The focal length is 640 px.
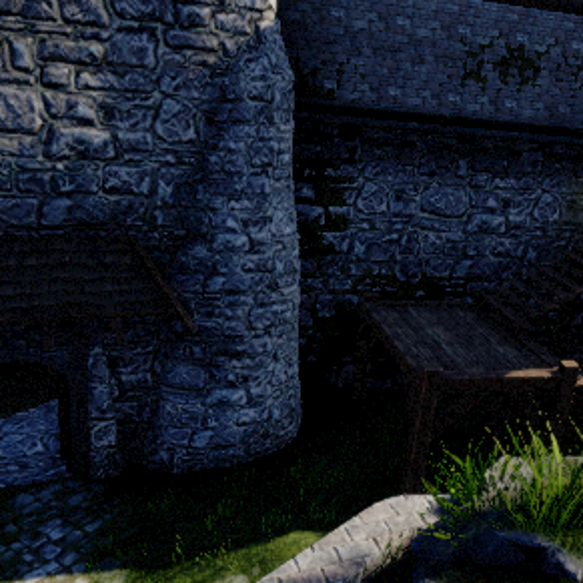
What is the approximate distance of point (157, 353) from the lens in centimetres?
1377

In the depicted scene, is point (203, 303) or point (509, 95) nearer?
point (203, 303)

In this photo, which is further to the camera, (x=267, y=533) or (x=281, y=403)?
(x=281, y=403)

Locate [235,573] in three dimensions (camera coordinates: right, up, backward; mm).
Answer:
(-923, -4955, -11359)

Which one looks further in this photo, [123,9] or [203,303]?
[203,303]

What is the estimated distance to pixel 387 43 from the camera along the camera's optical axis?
561 inches

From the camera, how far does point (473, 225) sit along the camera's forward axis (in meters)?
16.7

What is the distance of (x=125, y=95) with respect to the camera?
11.8 metres

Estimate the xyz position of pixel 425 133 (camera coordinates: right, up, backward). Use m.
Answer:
(3.39, 3.91, -15.61)

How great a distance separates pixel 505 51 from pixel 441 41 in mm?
1646

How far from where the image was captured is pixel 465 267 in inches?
672

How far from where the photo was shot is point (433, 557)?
188 inches

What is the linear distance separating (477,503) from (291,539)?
297 inches

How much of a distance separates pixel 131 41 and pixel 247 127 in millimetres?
2494

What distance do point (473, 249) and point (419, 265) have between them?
157 cm

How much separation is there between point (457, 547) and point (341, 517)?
8.19m

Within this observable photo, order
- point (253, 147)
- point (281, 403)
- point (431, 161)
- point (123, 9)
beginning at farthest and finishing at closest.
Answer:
point (431, 161), point (281, 403), point (253, 147), point (123, 9)

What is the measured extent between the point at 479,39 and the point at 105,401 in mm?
11549

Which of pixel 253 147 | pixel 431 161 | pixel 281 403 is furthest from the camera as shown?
pixel 431 161

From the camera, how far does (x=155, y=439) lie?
14.1 m

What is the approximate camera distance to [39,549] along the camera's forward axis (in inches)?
469

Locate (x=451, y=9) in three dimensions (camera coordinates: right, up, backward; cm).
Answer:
(368, 637, -1421)

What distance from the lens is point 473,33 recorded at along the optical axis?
14.5 meters
